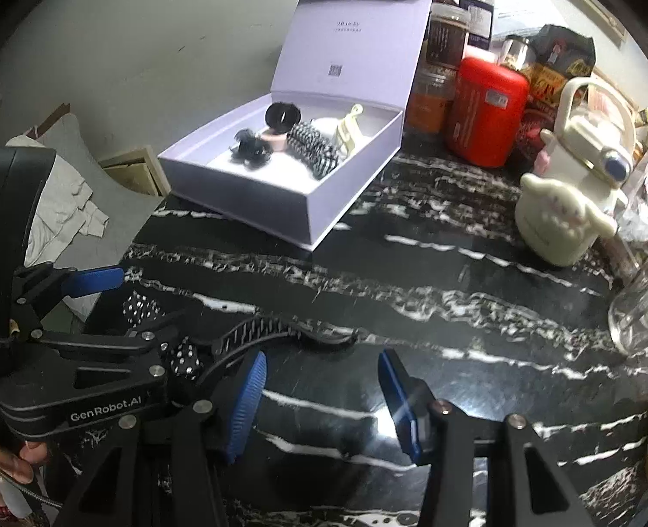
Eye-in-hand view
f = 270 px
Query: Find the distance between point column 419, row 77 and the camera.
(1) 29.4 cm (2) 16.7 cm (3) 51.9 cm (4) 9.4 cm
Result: 1
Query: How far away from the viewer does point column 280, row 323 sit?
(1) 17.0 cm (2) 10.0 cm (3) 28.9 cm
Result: 1
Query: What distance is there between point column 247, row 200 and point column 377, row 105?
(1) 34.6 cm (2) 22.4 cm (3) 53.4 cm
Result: 2
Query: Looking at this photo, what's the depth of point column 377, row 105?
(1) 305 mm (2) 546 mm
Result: 1
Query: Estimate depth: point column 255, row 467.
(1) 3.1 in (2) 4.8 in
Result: 2
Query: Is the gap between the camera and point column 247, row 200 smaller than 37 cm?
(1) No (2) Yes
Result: 2
